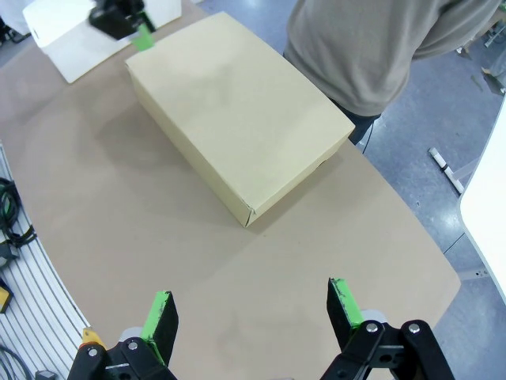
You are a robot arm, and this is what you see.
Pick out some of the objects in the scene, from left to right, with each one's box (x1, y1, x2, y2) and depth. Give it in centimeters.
- coiled black cable: [0, 177, 36, 248]; 56.5 cm
- white box: [23, 0, 182, 83]; 55.0 cm
- beige cardboard box: [126, 13, 353, 226]; 40.3 cm

